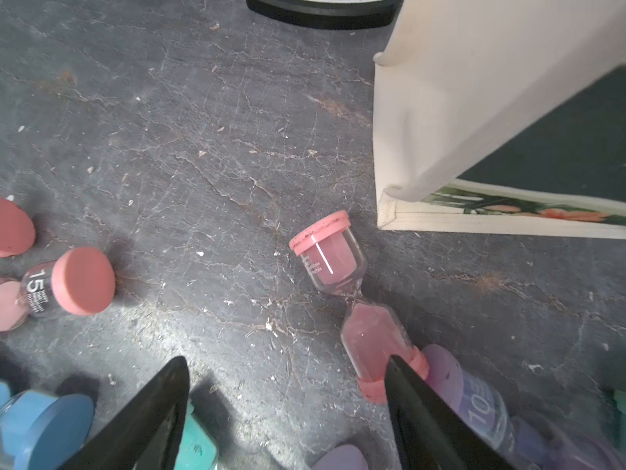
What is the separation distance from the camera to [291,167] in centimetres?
20.5

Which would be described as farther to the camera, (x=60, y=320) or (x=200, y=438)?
(x=60, y=320)

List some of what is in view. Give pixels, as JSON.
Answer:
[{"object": "pink hourglass", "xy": [349, 293]}]

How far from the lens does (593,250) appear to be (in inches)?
7.89

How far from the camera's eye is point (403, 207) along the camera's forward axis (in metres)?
0.194

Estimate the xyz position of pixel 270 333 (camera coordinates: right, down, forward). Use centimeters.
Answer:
(-3.1, 6.5, 18.4)

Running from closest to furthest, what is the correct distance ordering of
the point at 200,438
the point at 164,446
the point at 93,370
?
the point at 164,446 < the point at 200,438 < the point at 93,370

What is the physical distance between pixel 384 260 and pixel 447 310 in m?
0.052

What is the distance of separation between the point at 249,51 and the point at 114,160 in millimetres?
143

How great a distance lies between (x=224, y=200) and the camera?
0.199m

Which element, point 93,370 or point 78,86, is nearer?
point 93,370

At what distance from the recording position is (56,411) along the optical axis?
0.479 feet

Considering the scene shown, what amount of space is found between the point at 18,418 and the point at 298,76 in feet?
0.963

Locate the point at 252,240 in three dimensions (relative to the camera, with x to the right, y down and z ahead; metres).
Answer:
(-0.046, 0.004, 0.195)

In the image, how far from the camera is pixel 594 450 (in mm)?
175

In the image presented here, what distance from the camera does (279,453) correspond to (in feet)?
0.566

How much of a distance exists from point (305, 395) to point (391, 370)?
0.105 meters

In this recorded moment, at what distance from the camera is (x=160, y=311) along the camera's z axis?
185mm
